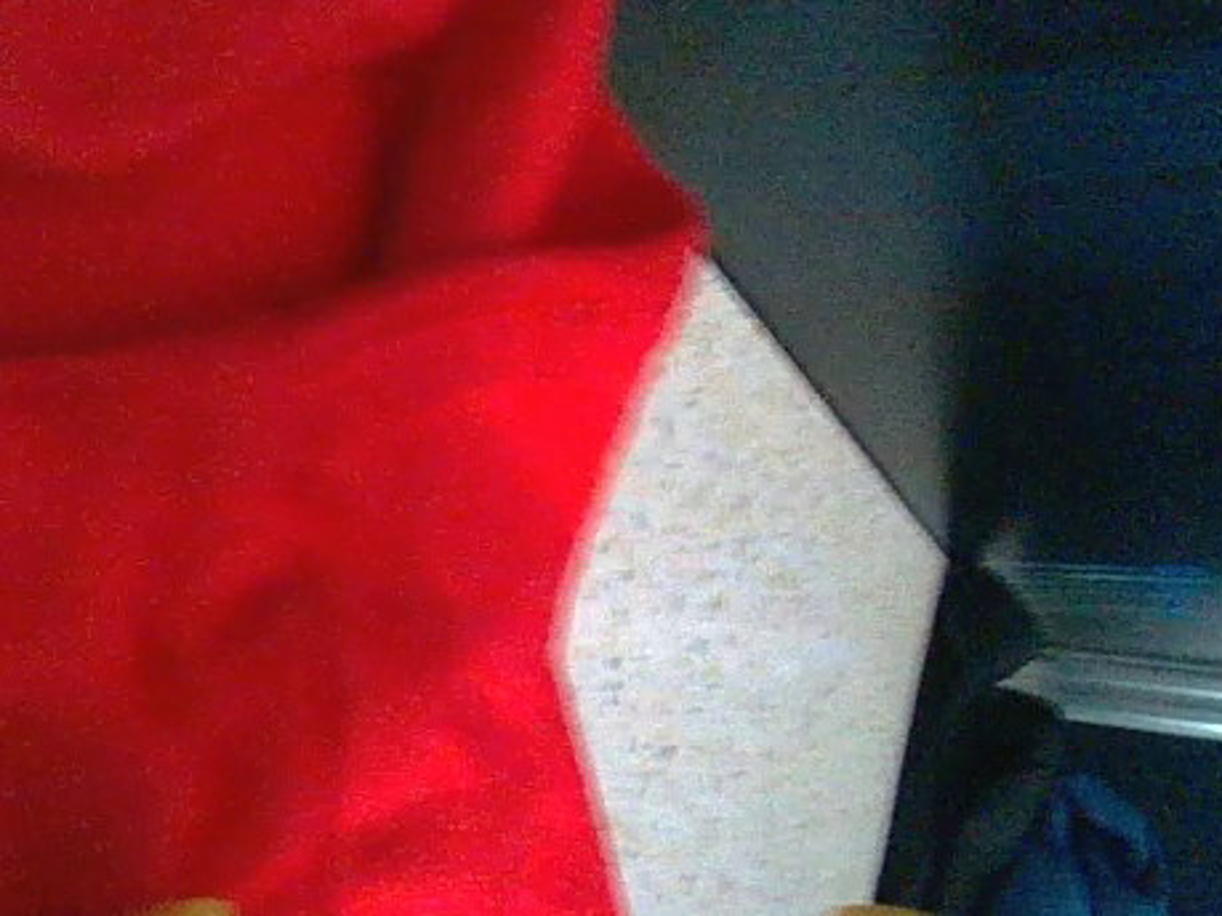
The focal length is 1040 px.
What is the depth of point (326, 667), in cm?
11.5
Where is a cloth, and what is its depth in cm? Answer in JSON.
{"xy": [1082, 893], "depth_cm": 38.3}
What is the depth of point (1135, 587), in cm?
43.7
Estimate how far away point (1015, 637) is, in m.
0.420
